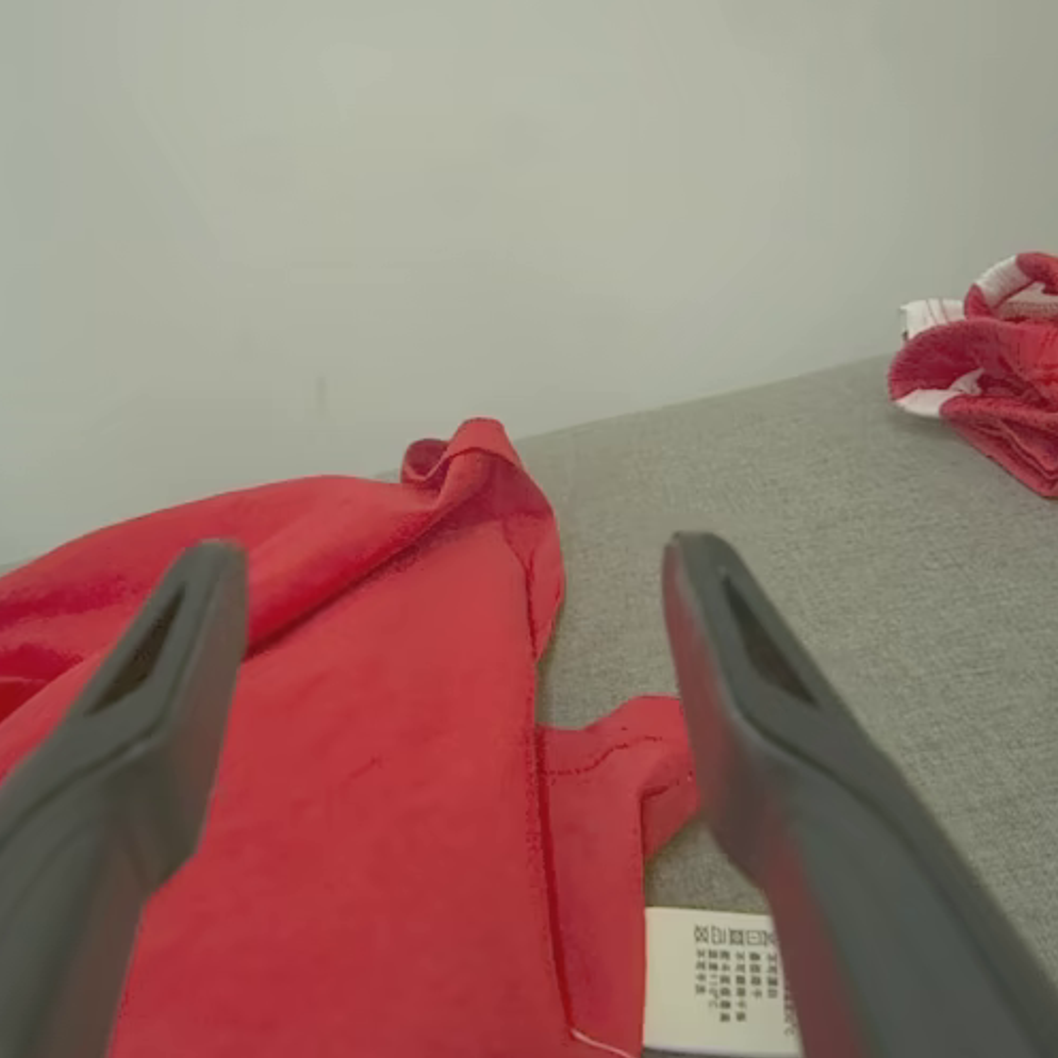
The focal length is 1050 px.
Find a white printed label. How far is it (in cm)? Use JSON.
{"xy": [714, 976], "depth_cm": 20.7}
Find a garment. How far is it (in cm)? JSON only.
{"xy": [382, 990], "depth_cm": 20.9}
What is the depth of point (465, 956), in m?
0.21
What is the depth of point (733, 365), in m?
0.63
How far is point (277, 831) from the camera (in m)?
0.25
